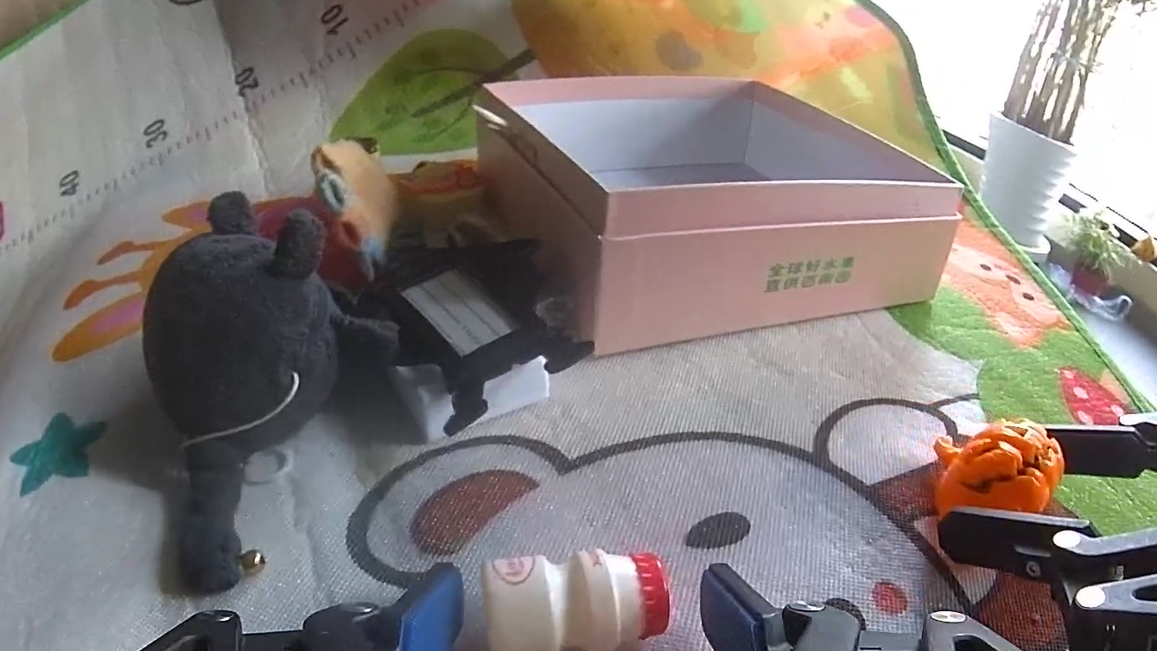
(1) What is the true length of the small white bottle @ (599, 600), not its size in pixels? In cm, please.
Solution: I'd say 4.1 centimeters.
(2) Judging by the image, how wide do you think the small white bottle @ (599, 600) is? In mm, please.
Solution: About 21 millimeters, judging by the image.
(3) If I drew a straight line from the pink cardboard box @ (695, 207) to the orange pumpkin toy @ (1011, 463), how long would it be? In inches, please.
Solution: About 5.5 inches apart.
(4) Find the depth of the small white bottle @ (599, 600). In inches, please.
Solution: Its depth is about 5.4 inches.
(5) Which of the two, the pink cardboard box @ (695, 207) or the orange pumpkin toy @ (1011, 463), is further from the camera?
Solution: Probably the pink cardboard box.
